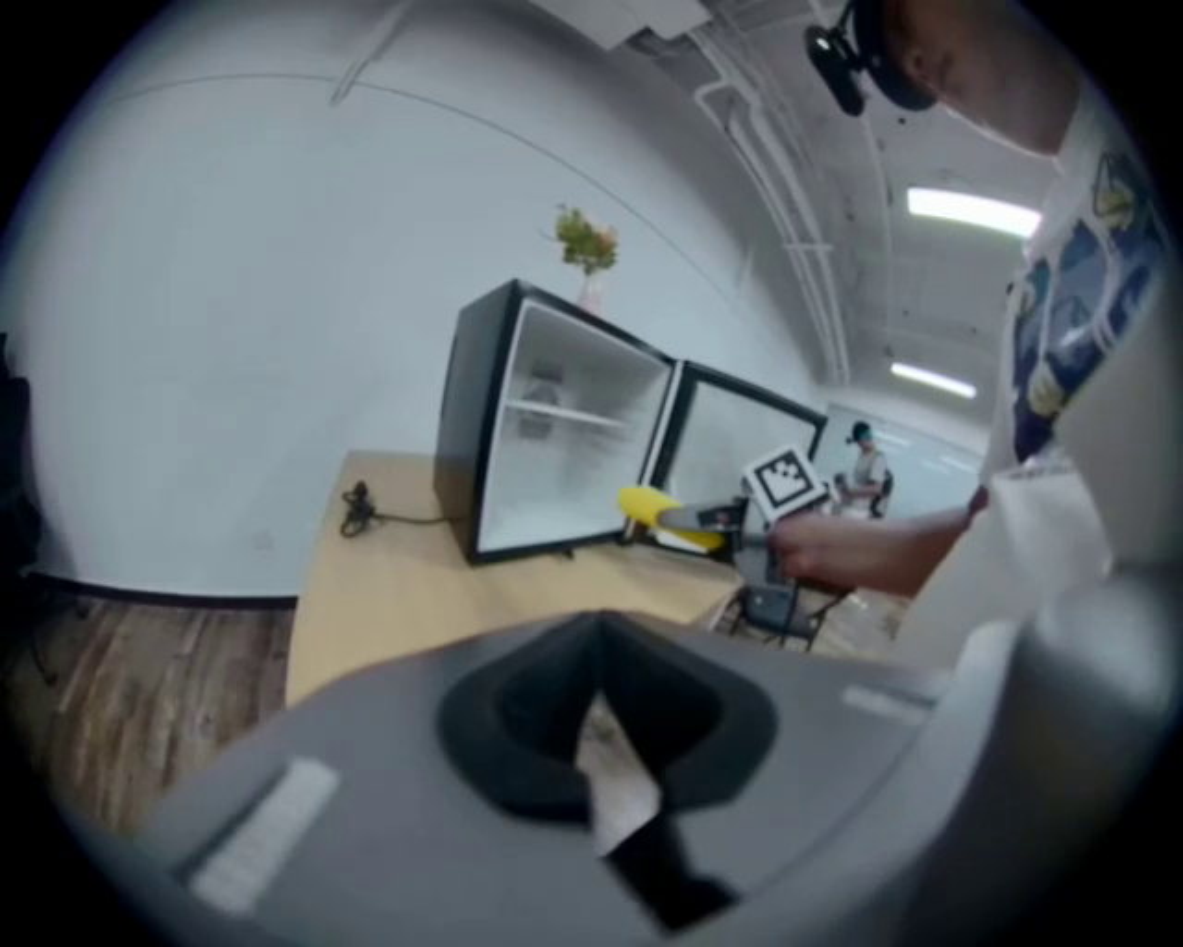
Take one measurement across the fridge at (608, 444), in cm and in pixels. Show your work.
Real size ≈ 46.9 cm
Opposite edges: (562, 550), (652, 347)
Apparent size = sqrt((652 - 562)^2 + (550 - 347)^2) = 222 px
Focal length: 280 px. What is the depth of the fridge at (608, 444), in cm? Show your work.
Distance = focal length * real size / apparent size = 280 * 46.9 / 222 = 59.2 cm
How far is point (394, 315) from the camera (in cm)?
74.6
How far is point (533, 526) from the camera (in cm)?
59.0
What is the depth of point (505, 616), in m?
0.394
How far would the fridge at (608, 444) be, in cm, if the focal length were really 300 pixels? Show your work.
Distance = focal length * real size / apparent size = 300 * 46.9 / 222 = 63.4 cm
